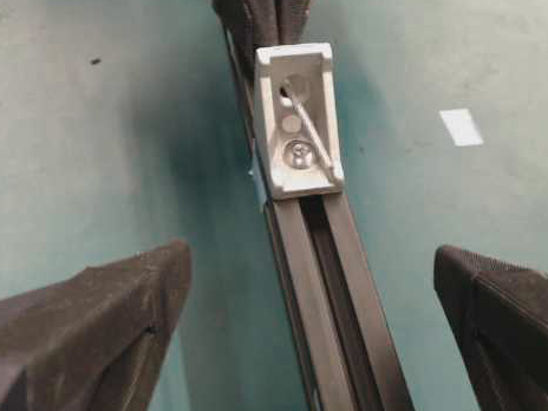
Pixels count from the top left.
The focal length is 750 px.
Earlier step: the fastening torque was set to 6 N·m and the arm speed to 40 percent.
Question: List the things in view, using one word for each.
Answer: Rail, bracket, screw, table, gripper

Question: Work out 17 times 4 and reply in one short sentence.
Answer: 17 times 4 is 68.

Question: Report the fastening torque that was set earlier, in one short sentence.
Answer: The fastening torque was set to 6 N·m.

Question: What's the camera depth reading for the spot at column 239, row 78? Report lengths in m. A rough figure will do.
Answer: ~0.23 m

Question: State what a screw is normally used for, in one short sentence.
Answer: A screw is normally used to fasten parts together.

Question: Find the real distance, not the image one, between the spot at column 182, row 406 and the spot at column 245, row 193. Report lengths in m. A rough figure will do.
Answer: ~0.07 m

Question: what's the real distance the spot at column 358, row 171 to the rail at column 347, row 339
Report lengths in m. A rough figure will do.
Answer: ~0.09 m

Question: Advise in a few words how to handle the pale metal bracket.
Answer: Grip its sides gently and squarely.

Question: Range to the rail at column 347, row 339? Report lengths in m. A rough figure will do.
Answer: ~0.17 m

